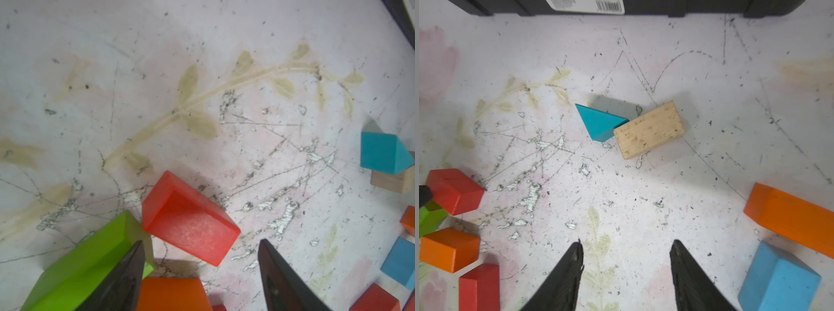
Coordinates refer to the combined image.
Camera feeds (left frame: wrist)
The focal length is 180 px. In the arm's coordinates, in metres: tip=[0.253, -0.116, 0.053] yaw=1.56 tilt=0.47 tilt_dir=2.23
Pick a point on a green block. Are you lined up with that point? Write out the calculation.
Green block: pixel (86, 267)
Going straight down, the gripper lands at: (194, 234)
Gap right in the image ≈ -0.057 m
Gap up in the image ≈ -0.004 m
Image right, in the arm's axes = (cos(yaw), sin(yaw)) = (cos(1.56), sin(1.56)) = (0.011, 1.000)
Image up, in the arm's axes = (-sin(yaw), cos(yaw)) = (-1.000, 0.011)
Move = gap right × image right + gap up × image up = -0.057 × (0.011, 1.000) + (-0.004) × (-1.000, 0.011) = (0.003, -0.057) m
Goal = tip + move = (0.253, -0.116) + (0.003, -0.057) = (0.256, -0.173) m
Distance to move = √(0.003² + (-0.057)²) = 0.057 m
Lined up (within 0.02 m)? 0.057 ≥ 0.02, so no
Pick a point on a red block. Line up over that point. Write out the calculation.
Red block: pixel (188, 226)
Going straight down, the gripper lands at: (194, 234)
Gap right in the image ≈ -0.003 m
Gap up in the image ≈ 0.006 m
Image right, in the arm's axes = (cos(yaw), sin(yaw)) = (cos(1.56), sin(1.56)) = (0.011, 1.000)
Image up, in the arm's axes = (-sin(yaw), cos(yaw)) = (-1.000, 0.011)
Move = gap right × image right + gap up × image up = -0.003 × (0.011, 1.000) + 0.006 × (-1.000, 0.011) = (-0.006, -0.003) m
Goal = tip + move = (0.253, -0.116) + (-0.006, -0.003) = (0.247, -0.119) m
Distance to move = √((-0.006)² + (-0.003)²) = 0.007 m
Lined up before the move (within 0.02 m)? 0.007 < 0.02, so yes
